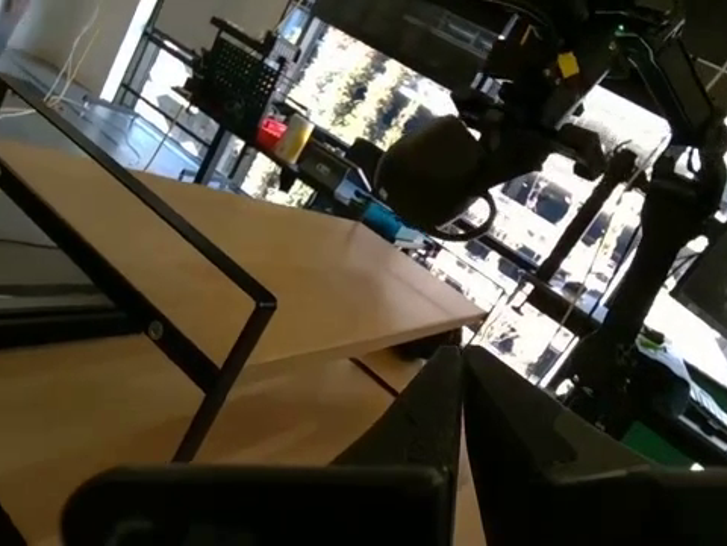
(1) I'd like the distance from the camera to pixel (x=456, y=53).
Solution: 308cm from the camera.
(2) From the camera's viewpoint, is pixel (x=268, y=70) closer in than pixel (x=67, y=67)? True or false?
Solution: true
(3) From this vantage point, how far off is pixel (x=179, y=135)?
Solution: Estimated at 341cm.
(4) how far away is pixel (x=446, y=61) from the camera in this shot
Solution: It's roughly 311cm from the lens.
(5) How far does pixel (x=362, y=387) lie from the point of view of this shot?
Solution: I'd say 57cm.
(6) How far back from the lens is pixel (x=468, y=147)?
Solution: 49cm from the camera.
